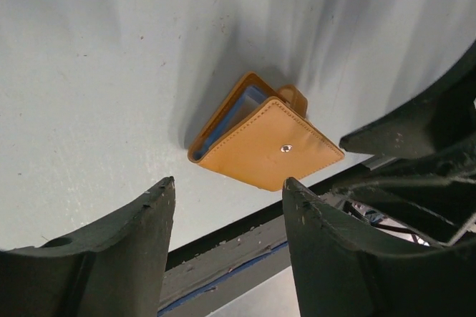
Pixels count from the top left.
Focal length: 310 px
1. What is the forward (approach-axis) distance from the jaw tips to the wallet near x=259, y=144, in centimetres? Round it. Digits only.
6
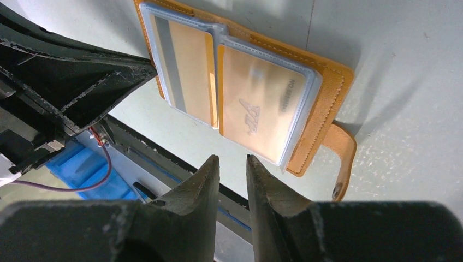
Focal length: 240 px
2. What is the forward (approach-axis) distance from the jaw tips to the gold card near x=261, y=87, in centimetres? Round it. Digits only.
3
